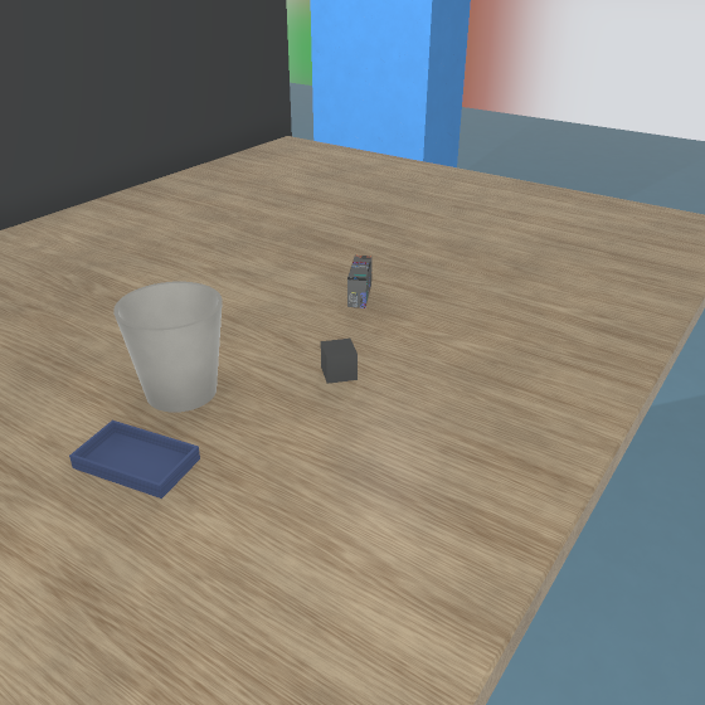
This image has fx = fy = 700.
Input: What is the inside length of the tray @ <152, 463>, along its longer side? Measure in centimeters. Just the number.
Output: 7.0
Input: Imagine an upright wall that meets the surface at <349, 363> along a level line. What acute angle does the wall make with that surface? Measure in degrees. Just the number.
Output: 0
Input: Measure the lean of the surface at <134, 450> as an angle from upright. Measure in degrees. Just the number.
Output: 90
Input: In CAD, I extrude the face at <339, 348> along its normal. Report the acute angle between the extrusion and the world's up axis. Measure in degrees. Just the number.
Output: 0
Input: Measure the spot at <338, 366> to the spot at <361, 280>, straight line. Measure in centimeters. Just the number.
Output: 13.1
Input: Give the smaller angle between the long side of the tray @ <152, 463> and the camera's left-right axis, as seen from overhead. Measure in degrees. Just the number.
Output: 24
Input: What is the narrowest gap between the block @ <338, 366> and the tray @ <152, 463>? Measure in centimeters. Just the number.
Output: 12.7
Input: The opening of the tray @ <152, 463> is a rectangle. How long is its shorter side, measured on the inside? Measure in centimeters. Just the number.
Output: 3.9
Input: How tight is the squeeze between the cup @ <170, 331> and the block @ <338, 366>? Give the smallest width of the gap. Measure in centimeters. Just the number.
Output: 8.3
